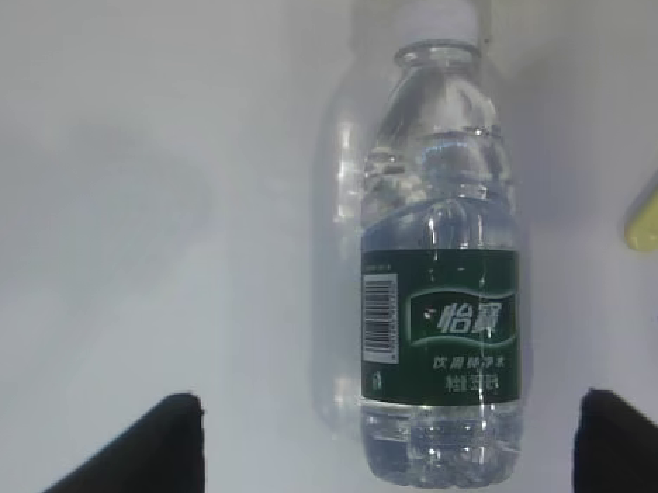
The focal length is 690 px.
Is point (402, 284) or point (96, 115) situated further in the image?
point (96, 115)

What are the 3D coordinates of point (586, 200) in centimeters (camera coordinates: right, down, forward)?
(11.2, -2.0, 29.5)

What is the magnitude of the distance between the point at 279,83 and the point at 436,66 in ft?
0.23

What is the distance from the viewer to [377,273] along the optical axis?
0.25m

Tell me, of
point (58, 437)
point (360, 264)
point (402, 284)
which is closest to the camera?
point (402, 284)

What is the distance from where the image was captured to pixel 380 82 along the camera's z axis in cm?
29.6

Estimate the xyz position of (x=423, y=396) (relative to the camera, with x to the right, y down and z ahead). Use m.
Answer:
(0.032, 0.051, 0.233)

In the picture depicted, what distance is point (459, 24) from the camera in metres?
0.26

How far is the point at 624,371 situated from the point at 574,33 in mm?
149

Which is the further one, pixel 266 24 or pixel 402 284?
pixel 266 24

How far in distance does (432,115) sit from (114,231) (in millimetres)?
137

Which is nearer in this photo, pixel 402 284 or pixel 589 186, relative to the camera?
pixel 402 284

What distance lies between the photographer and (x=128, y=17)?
0.29 metres

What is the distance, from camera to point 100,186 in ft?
0.95

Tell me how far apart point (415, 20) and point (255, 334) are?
0.14 meters

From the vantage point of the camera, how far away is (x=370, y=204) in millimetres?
258

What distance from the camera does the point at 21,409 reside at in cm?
28.4

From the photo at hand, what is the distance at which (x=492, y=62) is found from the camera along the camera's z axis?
0.976 feet

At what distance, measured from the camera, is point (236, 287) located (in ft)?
0.95

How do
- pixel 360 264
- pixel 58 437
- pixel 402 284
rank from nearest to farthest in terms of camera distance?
1. pixel 402 284
2. pixel 360 264
3. pixel 58 437

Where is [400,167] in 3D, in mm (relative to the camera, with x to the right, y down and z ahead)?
(26, -28, 249)

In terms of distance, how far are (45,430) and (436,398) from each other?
15.9 cm

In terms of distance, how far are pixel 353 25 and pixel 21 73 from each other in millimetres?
136
